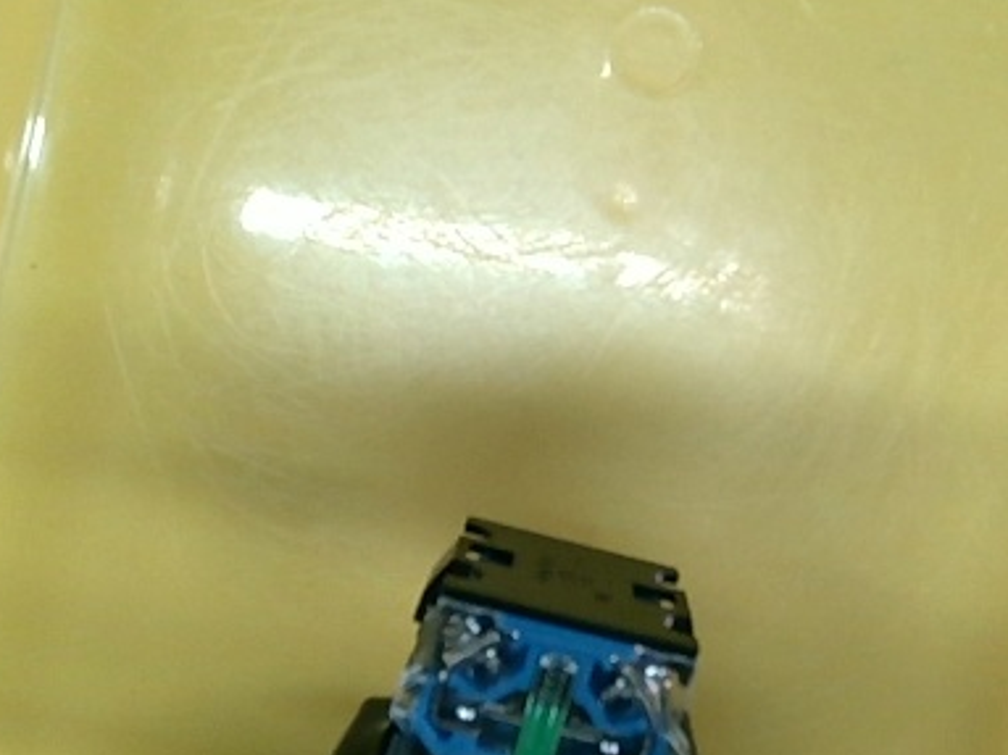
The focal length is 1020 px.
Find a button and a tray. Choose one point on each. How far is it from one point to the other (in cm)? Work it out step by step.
Button: at (538, 714), depth ≈ 13.1 cm
Tray: at (619, 209), depth ≈ 19.1 cm
Offset across the image ≈ 7.7 cm
Depth offset = 19.1 - 13.1 = 6.0 cm
Straight-line distance = sqrt(offset across the image^2 + depth offset^2) = sqrt(7.7^2 + 6.0^2) = 9.8 cm
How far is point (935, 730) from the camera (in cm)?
20.0
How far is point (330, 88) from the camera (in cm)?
18.7
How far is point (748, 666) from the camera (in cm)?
19.8
